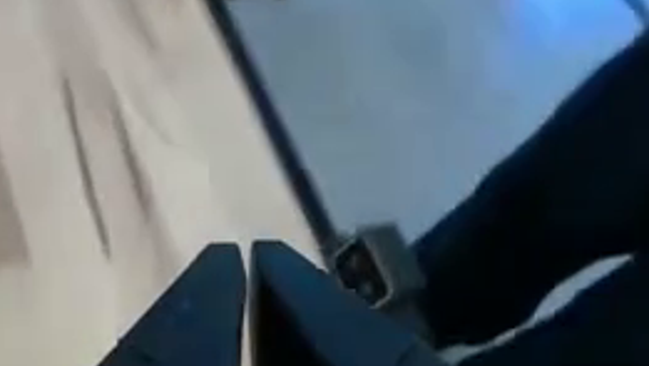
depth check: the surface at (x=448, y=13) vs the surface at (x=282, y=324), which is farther the surface at (x=448, y=13)
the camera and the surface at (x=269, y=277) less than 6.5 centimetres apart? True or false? false
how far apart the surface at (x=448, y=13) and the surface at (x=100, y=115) 194.9 centimetres
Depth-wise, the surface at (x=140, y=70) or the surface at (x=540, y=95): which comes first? the surface at (x=140, y=70)
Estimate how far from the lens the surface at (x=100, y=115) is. 52.2 centimetres
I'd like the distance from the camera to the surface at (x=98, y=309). 45.0 centimetres
